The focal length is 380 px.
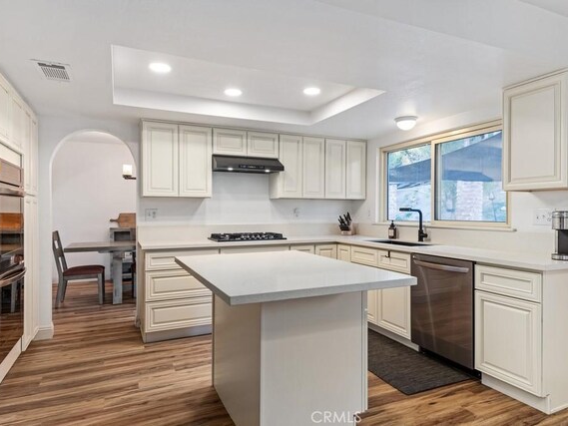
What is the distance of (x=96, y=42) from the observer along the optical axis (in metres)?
2.05

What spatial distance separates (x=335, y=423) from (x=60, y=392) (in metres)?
1.92

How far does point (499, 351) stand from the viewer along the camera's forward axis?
8.07 ft

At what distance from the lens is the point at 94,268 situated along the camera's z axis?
524cm

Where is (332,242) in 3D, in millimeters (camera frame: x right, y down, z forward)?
(562, 341, 4284)

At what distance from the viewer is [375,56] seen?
2.21 metres

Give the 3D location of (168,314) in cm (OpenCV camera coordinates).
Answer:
(-109, 97, 362)

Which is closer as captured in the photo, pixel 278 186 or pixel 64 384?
pixel 64 384

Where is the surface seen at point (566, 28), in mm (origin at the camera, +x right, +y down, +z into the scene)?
(1738, -1135, 2260)

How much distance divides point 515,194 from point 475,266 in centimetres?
80

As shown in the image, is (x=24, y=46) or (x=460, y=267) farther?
(x=460, y=267)

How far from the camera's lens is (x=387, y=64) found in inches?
91.5

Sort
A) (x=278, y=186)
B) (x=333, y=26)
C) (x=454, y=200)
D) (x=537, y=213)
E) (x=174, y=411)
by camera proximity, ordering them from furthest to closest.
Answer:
(x=278, y=186)
(x=454, y=200)
(x=537, y=213)
(x=174, y=411)
(x=333, y=26)

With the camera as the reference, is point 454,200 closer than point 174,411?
No

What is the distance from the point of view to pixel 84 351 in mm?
3354

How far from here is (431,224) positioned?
12.7 ft

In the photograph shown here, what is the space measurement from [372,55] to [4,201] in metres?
2.57

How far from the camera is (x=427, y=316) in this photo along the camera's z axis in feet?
9.97

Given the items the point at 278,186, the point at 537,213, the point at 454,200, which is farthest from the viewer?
the point at 278,186

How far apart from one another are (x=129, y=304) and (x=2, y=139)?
2.97m

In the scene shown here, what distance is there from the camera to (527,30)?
2114mm

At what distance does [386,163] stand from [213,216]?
7.32 ft

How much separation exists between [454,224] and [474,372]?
1.39 metres
